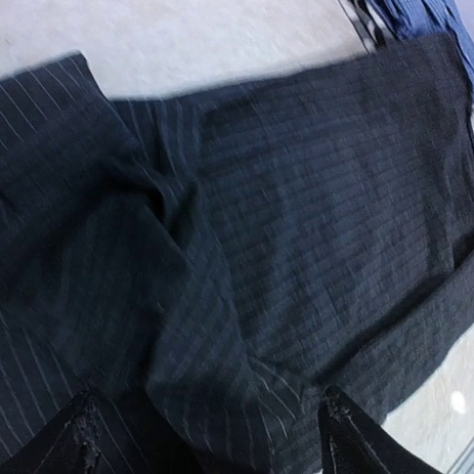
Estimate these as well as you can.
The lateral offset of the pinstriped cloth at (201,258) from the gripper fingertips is 0.2 centimeters to the left.
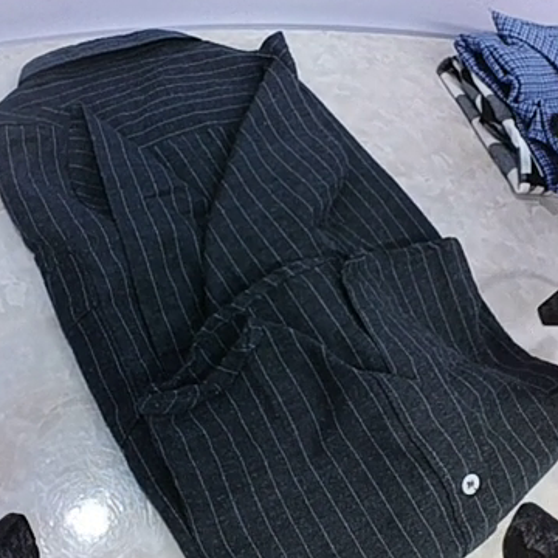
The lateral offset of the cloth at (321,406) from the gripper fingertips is 3.0 centimeters to the right.
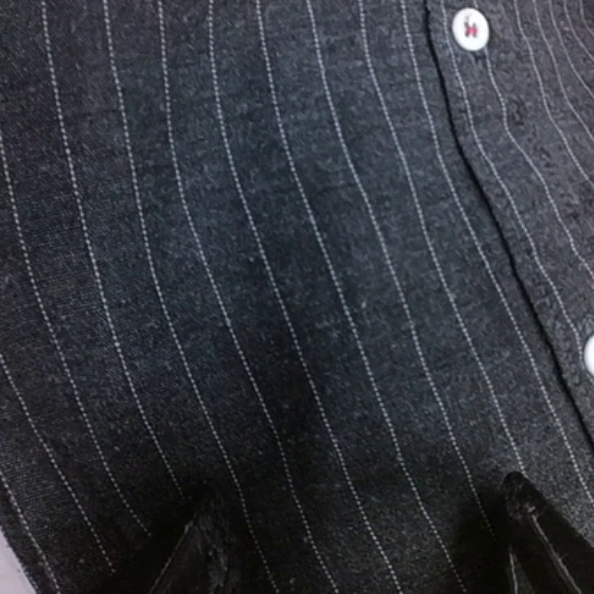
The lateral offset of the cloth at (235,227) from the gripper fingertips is 2.8 centimeters to the left.
